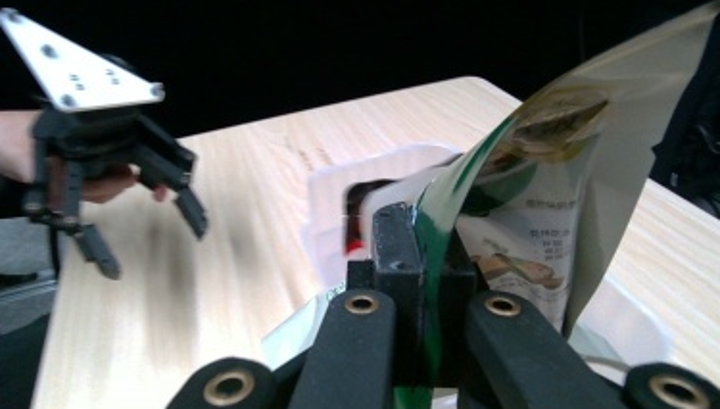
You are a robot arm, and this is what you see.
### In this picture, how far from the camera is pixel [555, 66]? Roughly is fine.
142 cm

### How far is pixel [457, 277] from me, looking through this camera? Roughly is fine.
7 cm

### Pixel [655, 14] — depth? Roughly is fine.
118 cm

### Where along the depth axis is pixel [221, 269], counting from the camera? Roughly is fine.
38 cm

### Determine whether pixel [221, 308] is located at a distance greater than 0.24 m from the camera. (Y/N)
Y

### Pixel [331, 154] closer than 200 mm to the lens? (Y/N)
N

